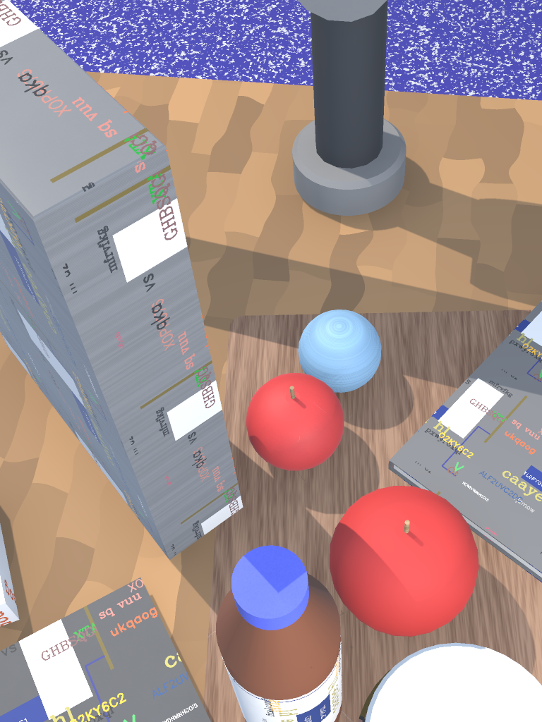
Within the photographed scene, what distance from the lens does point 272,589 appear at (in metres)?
0.360

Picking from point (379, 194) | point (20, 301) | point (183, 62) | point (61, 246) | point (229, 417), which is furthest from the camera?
point (183, 62)

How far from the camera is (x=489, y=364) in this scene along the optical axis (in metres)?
0.600

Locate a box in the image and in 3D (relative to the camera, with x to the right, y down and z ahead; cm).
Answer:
[106, 290], at (-6.4, -2.7, 36.0)

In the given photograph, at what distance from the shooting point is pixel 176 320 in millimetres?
400

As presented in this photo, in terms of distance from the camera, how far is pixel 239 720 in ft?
1.624

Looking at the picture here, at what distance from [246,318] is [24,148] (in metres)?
0.328

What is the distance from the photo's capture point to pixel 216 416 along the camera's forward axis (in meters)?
0.475

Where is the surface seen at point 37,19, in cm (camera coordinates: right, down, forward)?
(-48.8, -71.3, 193.6)

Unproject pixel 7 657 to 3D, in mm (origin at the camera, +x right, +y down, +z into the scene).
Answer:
(-145, 164, 512)

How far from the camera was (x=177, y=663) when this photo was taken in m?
0.504

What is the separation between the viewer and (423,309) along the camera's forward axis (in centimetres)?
64.4

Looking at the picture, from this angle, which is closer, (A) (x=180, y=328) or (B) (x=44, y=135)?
(B) (x=44, y=135)

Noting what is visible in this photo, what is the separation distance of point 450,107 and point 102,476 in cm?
41.7

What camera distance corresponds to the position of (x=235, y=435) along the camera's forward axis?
0.596 m

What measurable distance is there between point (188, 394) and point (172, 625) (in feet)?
0.520

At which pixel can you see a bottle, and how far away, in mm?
(281, 640), 373 mm

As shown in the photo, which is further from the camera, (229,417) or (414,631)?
(229,417)

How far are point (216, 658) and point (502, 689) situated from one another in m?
0.181
